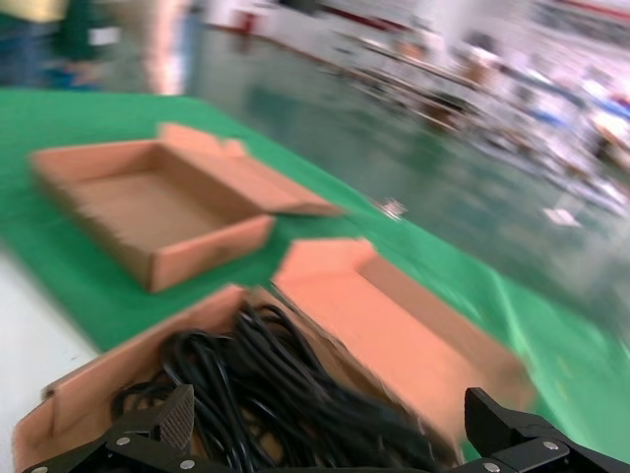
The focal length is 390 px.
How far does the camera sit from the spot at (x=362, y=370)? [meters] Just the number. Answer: 0.340
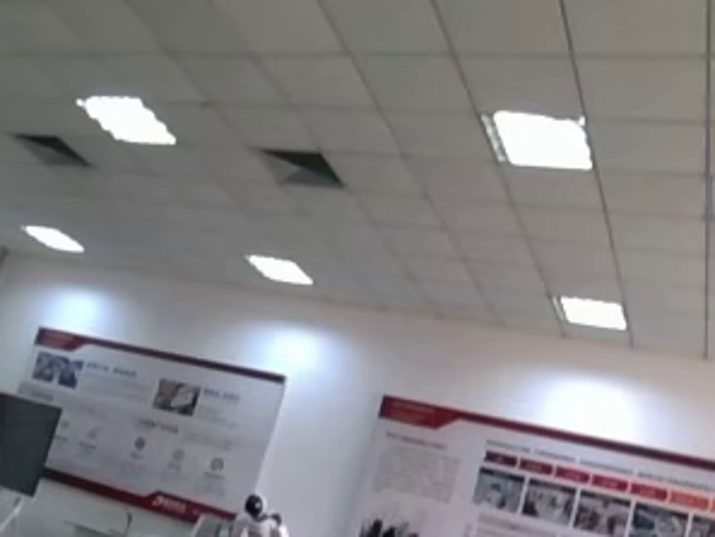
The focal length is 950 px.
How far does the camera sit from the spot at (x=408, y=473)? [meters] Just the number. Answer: 5.293
